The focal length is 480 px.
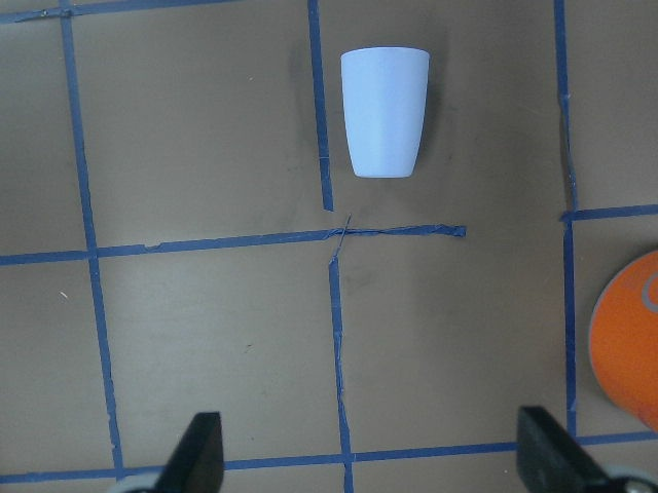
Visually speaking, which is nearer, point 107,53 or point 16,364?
point 107,53

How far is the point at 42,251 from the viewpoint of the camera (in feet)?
1.60

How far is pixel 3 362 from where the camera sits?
499 mm

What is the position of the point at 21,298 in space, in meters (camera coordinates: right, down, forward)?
(-0.320, 0.052, 0.492)

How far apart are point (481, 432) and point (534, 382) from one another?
0.08m

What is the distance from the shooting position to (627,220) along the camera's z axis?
18.76 inches

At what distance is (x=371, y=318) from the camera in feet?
1.60

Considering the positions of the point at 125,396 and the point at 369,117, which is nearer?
the point at 369,117

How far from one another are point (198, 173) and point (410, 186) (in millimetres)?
212

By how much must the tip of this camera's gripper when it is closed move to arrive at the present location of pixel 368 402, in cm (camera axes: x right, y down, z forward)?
(2.8, 10.3, 33.7)

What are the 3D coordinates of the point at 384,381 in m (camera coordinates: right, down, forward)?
(0.056, 0.138, 0.495)

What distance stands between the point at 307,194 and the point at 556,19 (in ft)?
0.97

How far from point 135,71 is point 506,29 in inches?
14.36

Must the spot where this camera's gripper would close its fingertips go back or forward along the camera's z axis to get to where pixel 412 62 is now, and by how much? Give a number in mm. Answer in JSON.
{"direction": "forward", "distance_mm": 241}

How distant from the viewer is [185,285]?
0.49 m

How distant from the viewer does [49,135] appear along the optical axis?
47.6 centimetres

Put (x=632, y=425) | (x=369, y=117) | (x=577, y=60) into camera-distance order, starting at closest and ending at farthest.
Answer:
(x=369, y=117)
(x=577, y=60)
(x=632, y=425)

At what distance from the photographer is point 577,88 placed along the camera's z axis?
46.5 centimetres

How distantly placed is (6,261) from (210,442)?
46.8cm

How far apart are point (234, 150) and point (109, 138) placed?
0.13m

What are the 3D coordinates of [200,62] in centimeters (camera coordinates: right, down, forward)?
(-12.7, -18.3, 46.7)

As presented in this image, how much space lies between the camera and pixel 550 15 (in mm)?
459

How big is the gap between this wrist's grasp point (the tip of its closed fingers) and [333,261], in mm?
327

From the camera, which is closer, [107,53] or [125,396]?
[107,53]

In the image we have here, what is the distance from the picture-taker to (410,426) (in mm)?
499

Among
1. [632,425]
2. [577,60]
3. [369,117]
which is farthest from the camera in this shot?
[632,425]

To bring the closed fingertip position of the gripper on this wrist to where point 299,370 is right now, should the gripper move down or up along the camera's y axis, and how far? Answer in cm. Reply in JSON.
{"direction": "down", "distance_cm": 6.9}
